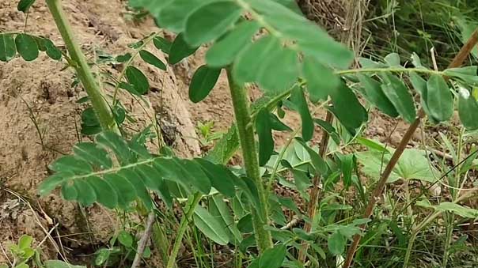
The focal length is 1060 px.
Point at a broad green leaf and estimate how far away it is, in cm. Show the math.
Pixel: (403, 167)
Edge pixels: (358, 160), (437, 171)
Apparent span = √((437 - 358)² + (171 - 160)²) = 80 px
Real span ≈ 6.7 cm
Depth = focal length · real span / apparent span = 1060 · 6.7 / 80 = 88.8 cm
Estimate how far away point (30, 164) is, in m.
0.850
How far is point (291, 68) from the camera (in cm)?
48.4
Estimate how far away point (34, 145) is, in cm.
85.6
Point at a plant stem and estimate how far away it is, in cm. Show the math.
Pixel: (315, 193)
Edge pixels: (301, 262), (329, 112)
Apparent span = √((329 - 301)² + (262 - 112)²) = 153 px
Real span ≈ 11.4 cm
Depth = focal length · real span / apparent span = 1060 · 11.4 / 153 = 79.0 cm
